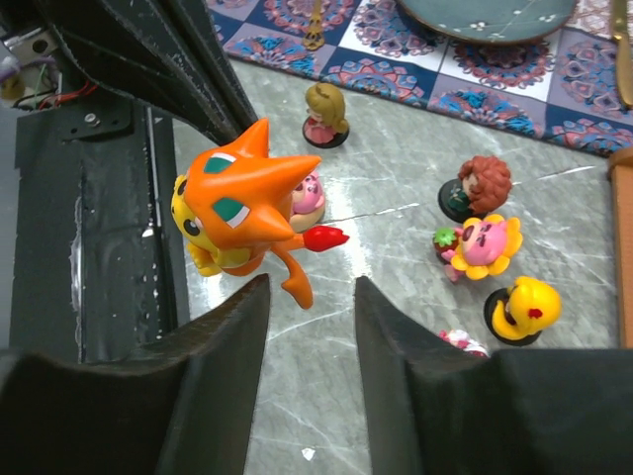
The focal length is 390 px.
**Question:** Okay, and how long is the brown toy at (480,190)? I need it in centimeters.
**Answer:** 6.5 cm

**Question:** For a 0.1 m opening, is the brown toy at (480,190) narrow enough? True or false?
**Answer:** true

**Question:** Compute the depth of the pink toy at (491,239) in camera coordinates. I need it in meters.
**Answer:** 0.281 m

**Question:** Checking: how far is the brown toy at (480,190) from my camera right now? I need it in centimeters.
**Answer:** 30.7 cm

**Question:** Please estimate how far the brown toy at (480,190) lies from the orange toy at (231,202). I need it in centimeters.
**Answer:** 24.5 cm

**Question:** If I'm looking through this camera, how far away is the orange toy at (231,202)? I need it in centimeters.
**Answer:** 11.5 cm

